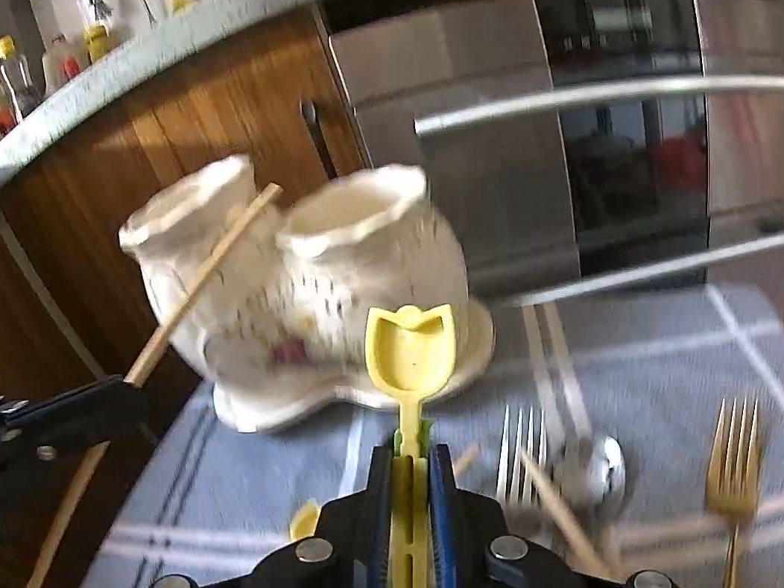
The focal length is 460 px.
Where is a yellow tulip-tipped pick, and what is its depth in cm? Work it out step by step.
Location: (409, 344)
Endpoints: (409, 305), (412, 456)
Size in the image = √((412 − 409)² + (456 − 305)²) = 151 px
True size ≈ 4.3 cm
Depth = focal length × true size ÷ size in the image = 460 × 4.3 ÷ 151 = 13.1 cm
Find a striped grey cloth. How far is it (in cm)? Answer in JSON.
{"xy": [645, 368], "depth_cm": 23.9}
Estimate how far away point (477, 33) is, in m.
0.355
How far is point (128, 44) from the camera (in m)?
0.303
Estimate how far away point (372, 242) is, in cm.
19.5
